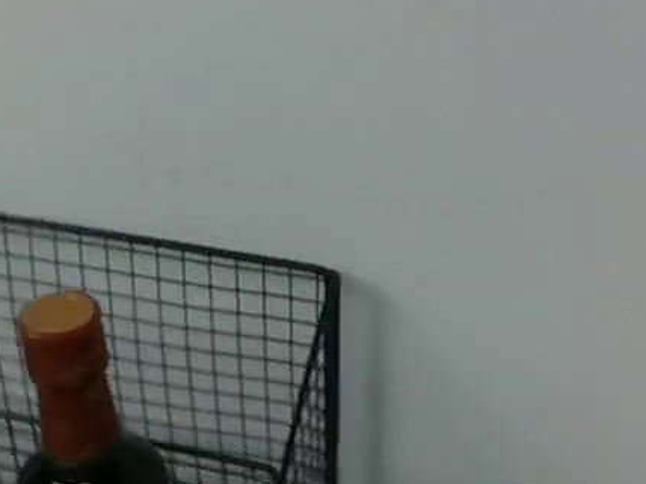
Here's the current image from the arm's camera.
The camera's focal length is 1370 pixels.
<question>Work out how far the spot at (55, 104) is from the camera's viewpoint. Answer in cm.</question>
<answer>Estimated at 61.1 cm.</answer>
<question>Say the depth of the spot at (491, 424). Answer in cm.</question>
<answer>Around 65.0 cm.</answer>
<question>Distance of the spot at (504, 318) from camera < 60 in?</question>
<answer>yes</answer>
